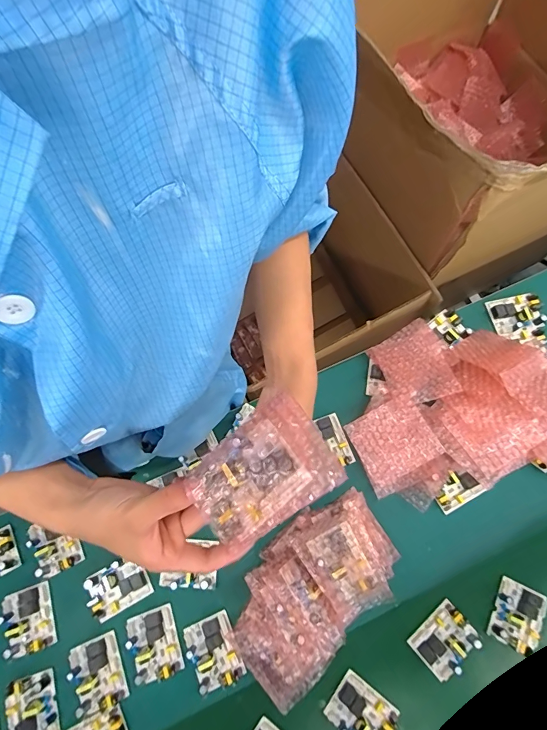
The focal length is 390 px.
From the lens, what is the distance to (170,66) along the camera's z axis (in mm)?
185

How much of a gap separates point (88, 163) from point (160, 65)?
0.057m

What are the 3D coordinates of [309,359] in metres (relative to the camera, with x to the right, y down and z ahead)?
(0.035, -0.005, 0.371)

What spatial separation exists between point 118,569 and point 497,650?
53.7cm

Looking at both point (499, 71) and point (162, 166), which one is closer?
point (162, 166)

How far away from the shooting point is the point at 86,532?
0.306m

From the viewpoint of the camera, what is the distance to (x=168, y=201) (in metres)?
0.231

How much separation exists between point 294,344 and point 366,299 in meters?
0.641

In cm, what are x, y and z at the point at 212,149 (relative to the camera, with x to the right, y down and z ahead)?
(-3.3, -11.6, 20.8)

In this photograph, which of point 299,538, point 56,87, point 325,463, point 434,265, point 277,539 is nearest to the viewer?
point 56,87

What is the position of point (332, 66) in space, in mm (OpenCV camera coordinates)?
(32, -162, 211)

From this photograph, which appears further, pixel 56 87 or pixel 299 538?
pixel 299 538

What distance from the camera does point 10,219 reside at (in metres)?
0.163

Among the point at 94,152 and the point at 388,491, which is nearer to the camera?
the point at 94,152

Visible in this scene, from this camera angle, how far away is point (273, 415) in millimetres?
325

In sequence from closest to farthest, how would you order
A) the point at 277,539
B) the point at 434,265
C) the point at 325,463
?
1. the point at 325,463
2. the point at 277,539
3. the point at 434,265

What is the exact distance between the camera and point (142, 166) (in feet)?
0.687

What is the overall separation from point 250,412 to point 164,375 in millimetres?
315

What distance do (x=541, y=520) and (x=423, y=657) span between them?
26.8cm

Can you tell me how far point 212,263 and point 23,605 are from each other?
0.590 metres

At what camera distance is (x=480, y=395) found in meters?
0.570

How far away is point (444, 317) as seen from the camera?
667mm

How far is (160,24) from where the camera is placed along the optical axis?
17.2 cm
